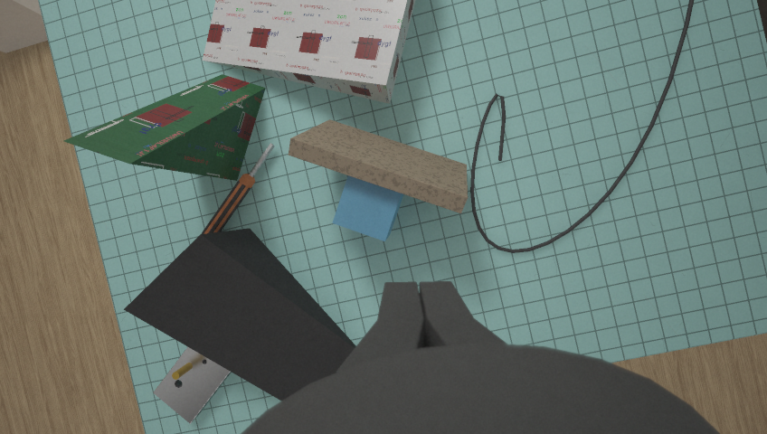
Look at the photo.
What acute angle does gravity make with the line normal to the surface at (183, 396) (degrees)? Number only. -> 0
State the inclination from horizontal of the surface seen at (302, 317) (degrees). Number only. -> 25
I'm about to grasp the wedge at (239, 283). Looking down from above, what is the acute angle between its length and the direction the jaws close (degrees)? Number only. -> 48
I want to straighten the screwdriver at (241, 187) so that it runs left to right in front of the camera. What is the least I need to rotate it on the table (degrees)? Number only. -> 53
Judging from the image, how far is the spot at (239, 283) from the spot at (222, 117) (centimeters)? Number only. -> 13.9
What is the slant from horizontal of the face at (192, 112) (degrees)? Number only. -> 54
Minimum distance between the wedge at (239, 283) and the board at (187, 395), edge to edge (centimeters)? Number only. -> 1.8
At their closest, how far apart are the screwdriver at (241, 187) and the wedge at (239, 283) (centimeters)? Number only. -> 1.3
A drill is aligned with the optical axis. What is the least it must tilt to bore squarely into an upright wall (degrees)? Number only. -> 85
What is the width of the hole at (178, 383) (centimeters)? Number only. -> 0.8
